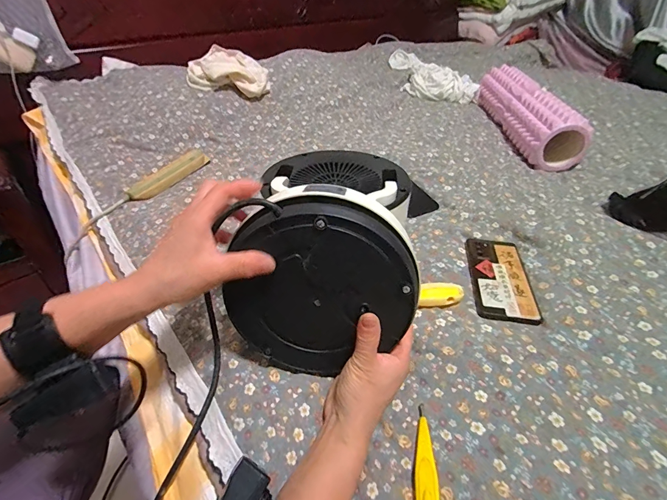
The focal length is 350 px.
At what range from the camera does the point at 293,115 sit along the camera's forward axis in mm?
937

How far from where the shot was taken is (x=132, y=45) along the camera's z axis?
1.064 metres

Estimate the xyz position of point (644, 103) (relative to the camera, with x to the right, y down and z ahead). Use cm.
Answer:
(97.7, -46.0, 109.6)

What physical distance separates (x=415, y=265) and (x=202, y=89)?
2.636 ft

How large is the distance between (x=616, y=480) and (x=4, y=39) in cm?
140.2

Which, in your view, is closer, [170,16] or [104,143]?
[104,143]

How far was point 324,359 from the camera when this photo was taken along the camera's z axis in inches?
15.07

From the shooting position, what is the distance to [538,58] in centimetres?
146.2

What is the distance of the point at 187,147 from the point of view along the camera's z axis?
2.704ft

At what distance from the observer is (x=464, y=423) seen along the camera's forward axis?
13.27 inches

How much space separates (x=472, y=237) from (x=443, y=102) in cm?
65.4

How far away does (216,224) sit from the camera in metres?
0.329

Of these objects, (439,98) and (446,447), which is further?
(439,98)

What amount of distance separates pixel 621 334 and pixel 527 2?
2059mm

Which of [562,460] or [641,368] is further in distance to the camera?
[641,368]

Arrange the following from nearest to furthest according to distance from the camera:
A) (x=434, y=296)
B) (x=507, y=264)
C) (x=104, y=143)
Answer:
(x=434, y=296) → (x=507, y=264) → (x=104, y=143)

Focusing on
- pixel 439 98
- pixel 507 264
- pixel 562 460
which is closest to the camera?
pixel 562 460

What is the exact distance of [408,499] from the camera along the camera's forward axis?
300 millimetres

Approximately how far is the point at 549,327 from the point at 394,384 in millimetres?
220

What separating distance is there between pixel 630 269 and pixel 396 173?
35.6cm

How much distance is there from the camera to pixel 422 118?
99.3cm

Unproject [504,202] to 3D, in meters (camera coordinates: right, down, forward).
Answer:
(0.314, -0.087, 0.638)

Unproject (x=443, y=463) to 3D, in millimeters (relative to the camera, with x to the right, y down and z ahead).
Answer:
(99, 192, 313)
